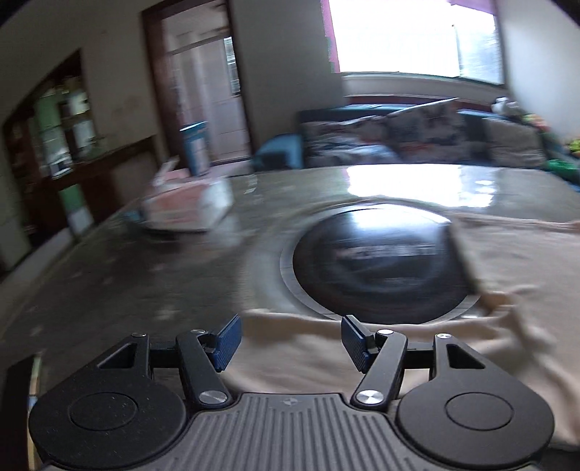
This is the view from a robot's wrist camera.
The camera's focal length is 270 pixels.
1. Quick one: depth of the dark round inset at 377,261? Reply in plain English.
The camera is 0.29 meters from the dark round inset at 377,261.
2. what is distance of pixel 392,35 to the camera
Reply in plain English.
Approximately 1.95 meters.
3. Work out how far the tissue box at 189,207 is from the camera's viewpoint. Reply in plain English.
It's 0.38 meters away.
